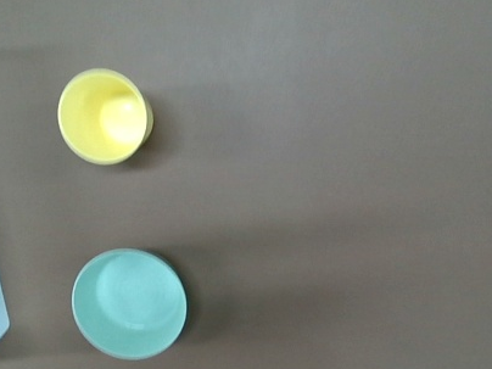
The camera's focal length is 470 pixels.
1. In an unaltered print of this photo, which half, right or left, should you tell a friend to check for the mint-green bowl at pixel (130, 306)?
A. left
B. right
A
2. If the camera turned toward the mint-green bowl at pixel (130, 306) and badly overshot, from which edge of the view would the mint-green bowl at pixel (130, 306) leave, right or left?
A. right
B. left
A
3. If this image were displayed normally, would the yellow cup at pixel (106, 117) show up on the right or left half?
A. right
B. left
B
